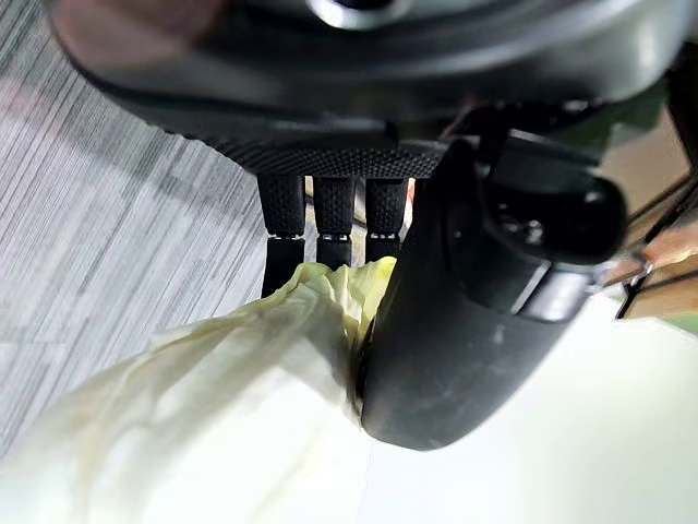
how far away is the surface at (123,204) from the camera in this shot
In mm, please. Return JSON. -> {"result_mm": 785}
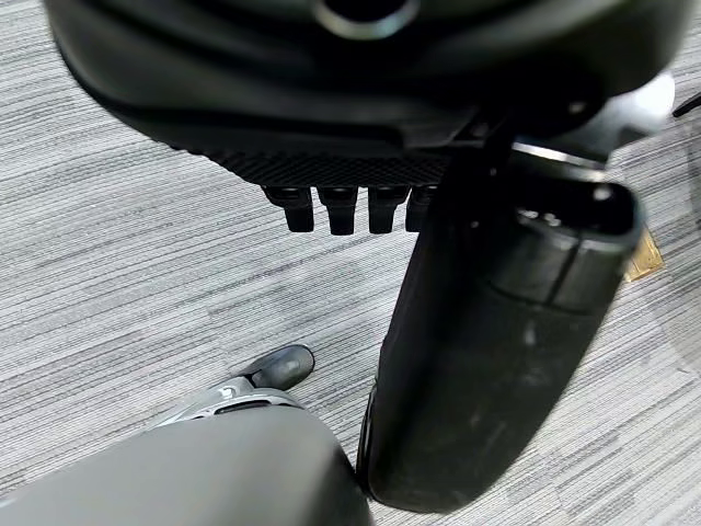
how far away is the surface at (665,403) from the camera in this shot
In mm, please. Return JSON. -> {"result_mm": 720}
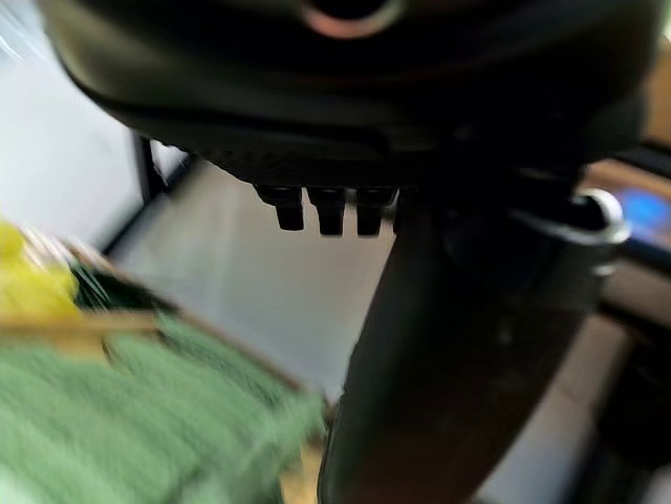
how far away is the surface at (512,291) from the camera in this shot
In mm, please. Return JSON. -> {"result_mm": 52}
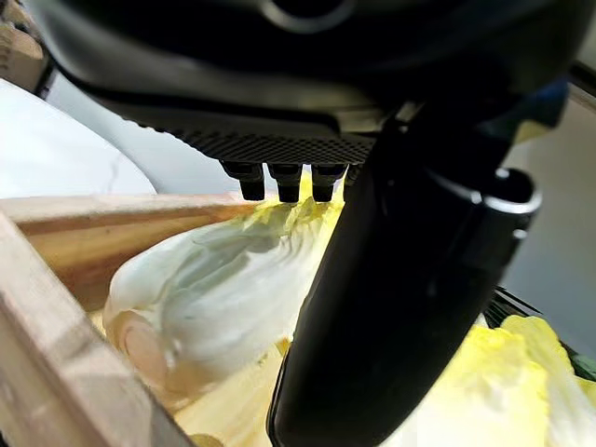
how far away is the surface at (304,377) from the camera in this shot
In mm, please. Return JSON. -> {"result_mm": 61}
